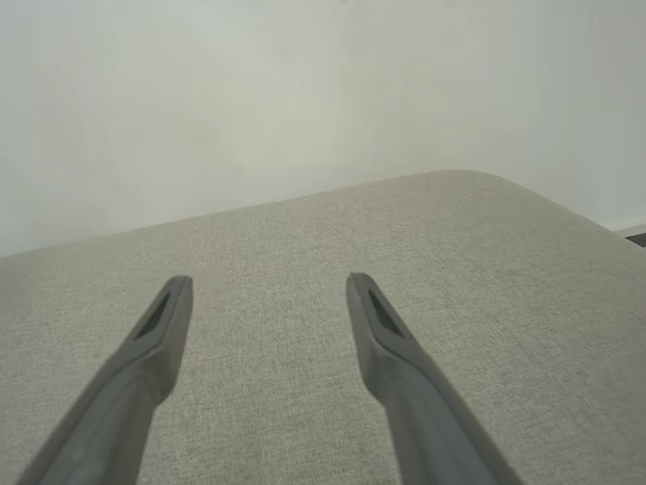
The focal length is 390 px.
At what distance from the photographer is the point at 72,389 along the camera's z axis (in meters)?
0.21

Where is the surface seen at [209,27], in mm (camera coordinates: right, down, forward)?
(-151, -285, 519)

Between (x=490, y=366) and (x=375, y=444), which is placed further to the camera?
(x=490, y=366)

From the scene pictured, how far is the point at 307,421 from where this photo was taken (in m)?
0.19

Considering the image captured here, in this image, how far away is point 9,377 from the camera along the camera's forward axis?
21.7 centimetres

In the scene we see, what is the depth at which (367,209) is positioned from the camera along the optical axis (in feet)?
1.32

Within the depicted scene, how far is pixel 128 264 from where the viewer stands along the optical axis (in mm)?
332

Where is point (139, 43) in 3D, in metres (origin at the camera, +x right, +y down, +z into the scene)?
(-0.243, -0.264, 0.505)

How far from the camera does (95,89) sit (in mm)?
512

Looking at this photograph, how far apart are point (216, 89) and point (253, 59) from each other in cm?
6.6

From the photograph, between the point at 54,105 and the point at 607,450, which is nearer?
the point at 607,450

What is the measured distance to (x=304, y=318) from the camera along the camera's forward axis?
0.25 m

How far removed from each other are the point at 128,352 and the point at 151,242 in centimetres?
33.1

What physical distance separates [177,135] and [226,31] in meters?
0.15

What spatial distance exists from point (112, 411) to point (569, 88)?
789 millimetres

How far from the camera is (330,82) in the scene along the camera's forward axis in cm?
58.3

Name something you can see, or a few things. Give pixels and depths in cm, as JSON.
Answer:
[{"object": "pale wall", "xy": [252, 82], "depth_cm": 55.8}]
